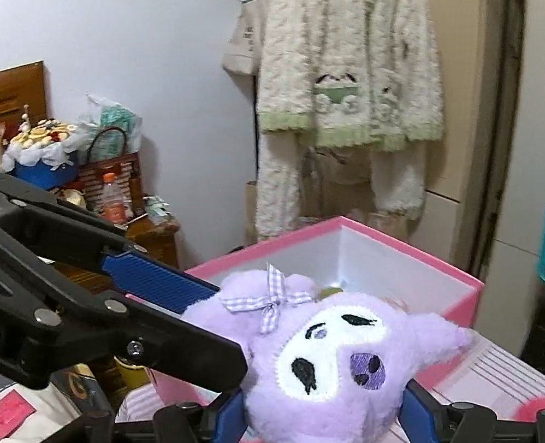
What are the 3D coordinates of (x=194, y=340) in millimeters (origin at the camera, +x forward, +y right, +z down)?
(120, -25, 36)

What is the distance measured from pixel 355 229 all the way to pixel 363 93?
0.630m

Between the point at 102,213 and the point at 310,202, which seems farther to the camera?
the point at 310,202

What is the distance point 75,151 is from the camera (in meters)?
1.122

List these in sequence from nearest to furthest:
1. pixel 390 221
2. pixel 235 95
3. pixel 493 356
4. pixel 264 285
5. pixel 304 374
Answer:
pixel 304 374
pixel 264 285
pixel 493 356
pixel 390 221
pixel 235 95

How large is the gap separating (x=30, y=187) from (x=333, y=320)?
162mm

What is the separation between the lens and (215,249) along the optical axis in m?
1.733

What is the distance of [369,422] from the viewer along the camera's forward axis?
11.4cm

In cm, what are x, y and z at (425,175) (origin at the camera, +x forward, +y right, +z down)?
(130.5, 50.9, -17.0)

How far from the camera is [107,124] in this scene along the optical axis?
1202 millimetres

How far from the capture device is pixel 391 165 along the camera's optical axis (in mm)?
1265

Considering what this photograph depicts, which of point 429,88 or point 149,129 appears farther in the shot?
point 149,129

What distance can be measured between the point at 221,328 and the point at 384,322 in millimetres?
63

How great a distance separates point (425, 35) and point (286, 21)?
0.413 metres

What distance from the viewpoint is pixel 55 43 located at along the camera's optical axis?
1117 mm

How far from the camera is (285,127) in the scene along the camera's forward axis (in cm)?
94.7

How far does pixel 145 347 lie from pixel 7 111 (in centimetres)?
131.9

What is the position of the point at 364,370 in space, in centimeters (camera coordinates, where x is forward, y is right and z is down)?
(12.4, 3.0, 4.8)

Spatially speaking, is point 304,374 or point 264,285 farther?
point 264,285

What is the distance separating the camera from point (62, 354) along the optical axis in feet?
0.293

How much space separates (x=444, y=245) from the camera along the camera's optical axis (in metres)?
1.304

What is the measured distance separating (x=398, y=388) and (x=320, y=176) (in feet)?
5.028

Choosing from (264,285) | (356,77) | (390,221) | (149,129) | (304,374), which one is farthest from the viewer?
(149,129)
